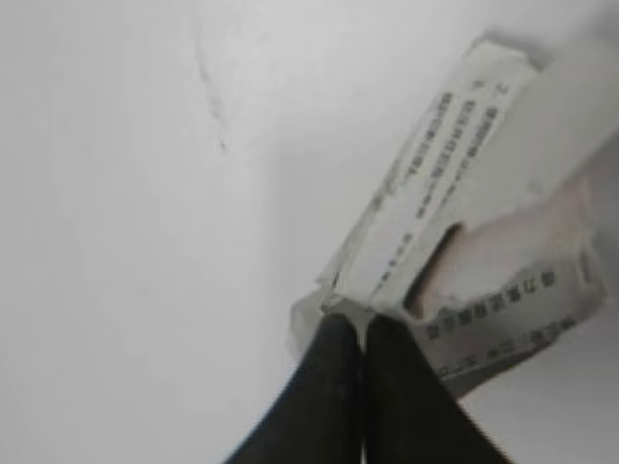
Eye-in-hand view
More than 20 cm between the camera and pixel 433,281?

No.

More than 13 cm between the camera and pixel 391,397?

No.

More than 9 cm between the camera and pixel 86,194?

Yes.

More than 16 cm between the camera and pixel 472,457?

No.

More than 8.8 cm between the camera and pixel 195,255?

Yes.

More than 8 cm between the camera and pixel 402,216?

Yes.

